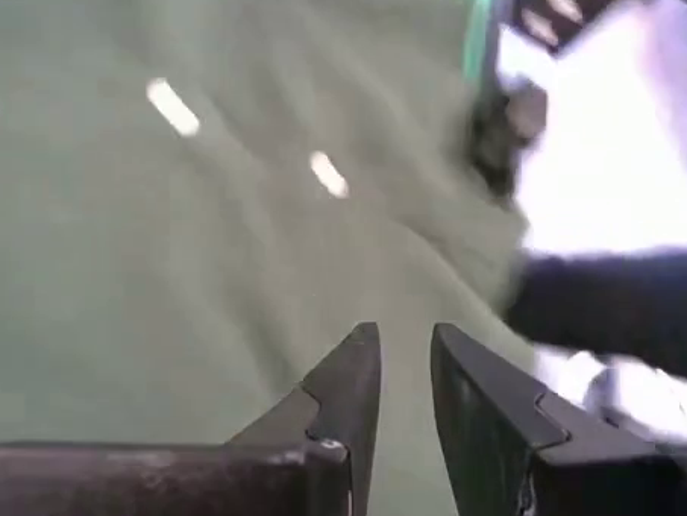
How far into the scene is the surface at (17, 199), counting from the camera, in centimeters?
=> 20.6 cm
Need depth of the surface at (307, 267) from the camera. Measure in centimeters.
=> 24.6 cm
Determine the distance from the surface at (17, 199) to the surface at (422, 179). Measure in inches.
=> 8.0 in
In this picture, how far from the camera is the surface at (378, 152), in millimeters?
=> 286 mm
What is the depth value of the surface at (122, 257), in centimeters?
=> 21.4 cm
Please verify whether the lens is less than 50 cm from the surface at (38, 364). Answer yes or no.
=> Yes
